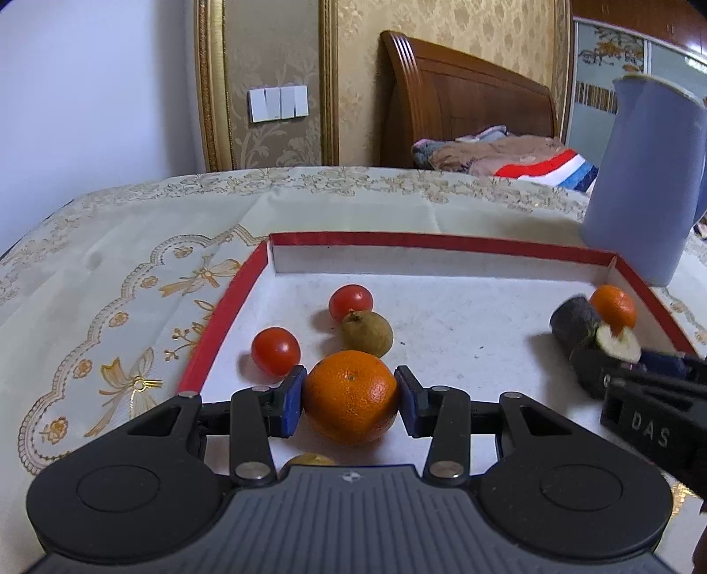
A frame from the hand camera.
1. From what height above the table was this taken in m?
0.146 meters.
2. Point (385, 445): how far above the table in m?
0.000 meters.
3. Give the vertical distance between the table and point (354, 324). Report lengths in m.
0.022 meters.
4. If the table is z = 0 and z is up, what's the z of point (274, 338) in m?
0.023 meters.
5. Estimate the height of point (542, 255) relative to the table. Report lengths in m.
0.025 meters.
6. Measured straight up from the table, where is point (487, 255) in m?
0.022 meters.
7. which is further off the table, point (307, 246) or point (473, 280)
Point (307, 246).
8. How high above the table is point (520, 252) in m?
0.026 meters.
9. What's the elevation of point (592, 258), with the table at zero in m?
0.027 meters.
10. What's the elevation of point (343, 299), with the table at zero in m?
0.021 meters.
